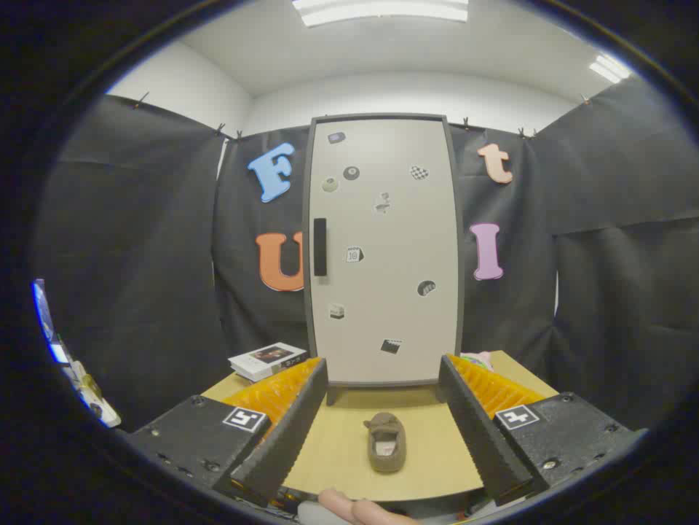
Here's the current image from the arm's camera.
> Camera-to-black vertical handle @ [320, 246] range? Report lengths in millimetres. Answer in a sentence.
The black vertical handle @ [320, 246] has a depth from the camera of 478mm.
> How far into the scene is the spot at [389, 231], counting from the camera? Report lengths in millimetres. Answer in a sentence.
The spot at [389, 231] appears at a camera distance of 460mm.
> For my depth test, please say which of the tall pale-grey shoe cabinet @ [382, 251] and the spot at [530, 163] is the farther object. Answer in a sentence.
Given the tall pale-grey shoe cabinet @ [382, 251] and the spot at [530, 163], the farther one from the lens is the spot at [530, 163].
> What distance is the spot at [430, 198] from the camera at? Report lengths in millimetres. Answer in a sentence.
The picture puts the spot at [430, 198] at a depth of 446mm.
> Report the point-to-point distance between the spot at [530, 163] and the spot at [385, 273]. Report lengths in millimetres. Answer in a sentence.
The Euclidean distance from the spot at [530, 163] to the spot at [385, 273] measures 1017mm.
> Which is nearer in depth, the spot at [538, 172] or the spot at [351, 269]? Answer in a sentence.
Of the spot at [351, 269] and the spot at [538, 172], the one nearer the lens is the spot at [351, 269].
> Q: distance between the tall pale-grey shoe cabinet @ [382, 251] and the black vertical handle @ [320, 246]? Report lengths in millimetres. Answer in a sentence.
Between the tall pale-grey shoe cabinet @ [382, 251] and the black vertical handle @ [320, 246], the distance is 128mm.
